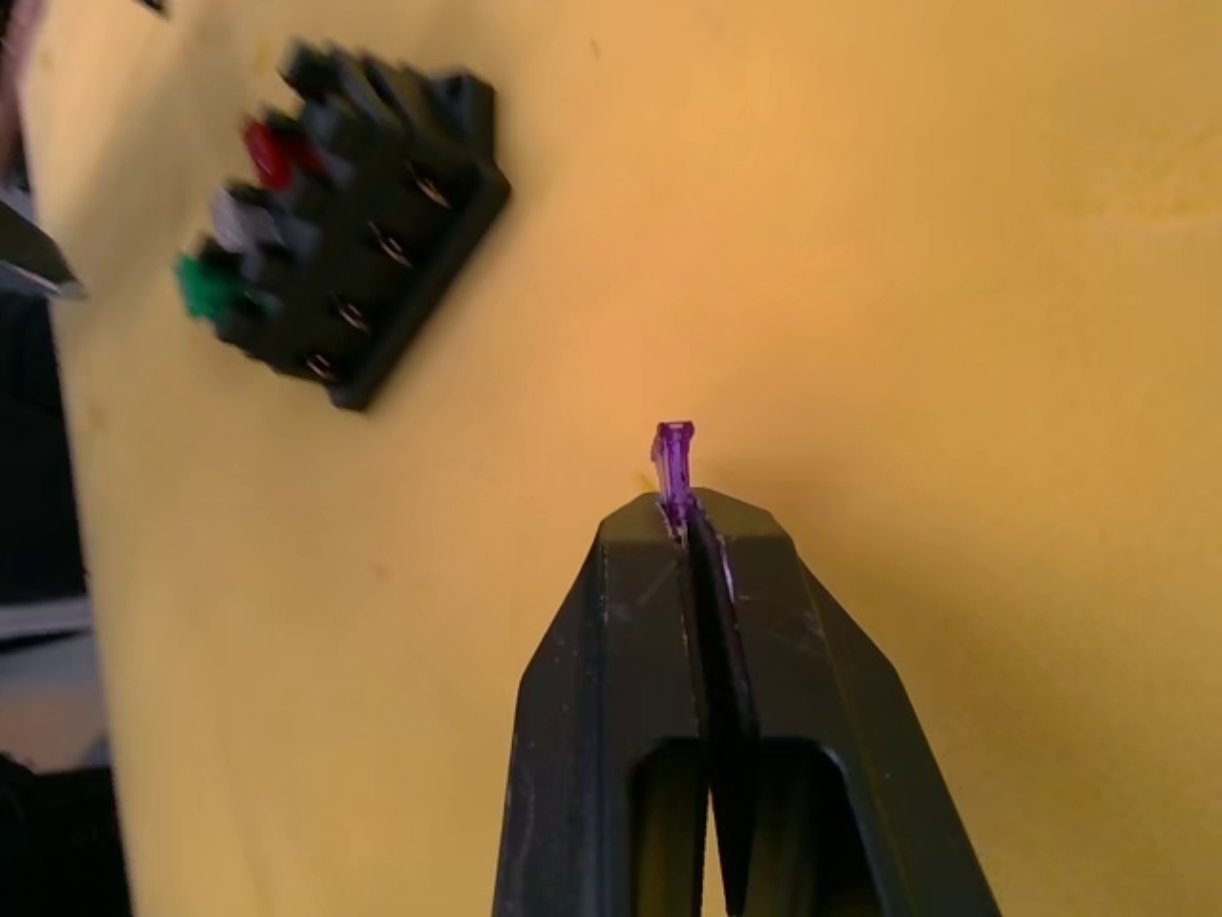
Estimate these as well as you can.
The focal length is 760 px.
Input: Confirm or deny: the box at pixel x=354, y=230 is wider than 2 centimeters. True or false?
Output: True
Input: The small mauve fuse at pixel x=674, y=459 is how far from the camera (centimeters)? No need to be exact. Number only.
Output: 10
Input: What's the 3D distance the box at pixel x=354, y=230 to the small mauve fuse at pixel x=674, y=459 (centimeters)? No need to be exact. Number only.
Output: 9
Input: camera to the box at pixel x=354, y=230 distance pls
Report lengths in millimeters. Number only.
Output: 145
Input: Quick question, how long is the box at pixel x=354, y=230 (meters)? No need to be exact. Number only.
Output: 0.07
